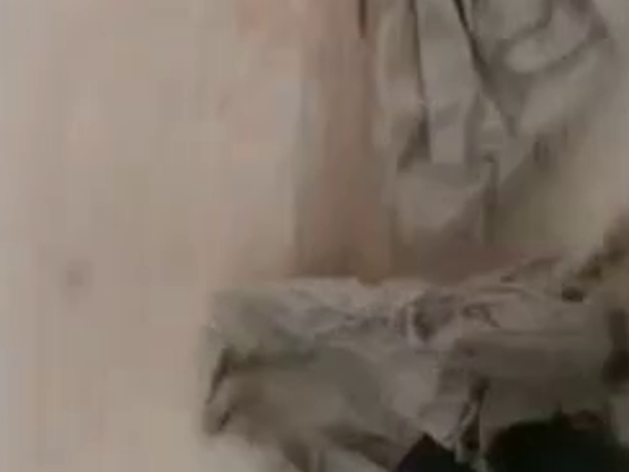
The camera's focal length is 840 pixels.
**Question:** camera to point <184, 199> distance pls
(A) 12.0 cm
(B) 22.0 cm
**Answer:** A

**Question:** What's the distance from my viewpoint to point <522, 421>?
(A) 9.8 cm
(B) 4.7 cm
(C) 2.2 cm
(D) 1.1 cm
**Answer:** A

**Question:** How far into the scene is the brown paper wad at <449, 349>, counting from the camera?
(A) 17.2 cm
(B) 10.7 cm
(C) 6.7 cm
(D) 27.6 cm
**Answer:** B

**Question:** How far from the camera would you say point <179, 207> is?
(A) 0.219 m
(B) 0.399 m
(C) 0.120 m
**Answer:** C

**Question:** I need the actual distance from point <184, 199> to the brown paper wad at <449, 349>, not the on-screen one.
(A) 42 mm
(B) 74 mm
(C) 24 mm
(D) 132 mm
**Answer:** A

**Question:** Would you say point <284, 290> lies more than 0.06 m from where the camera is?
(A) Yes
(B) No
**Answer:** A

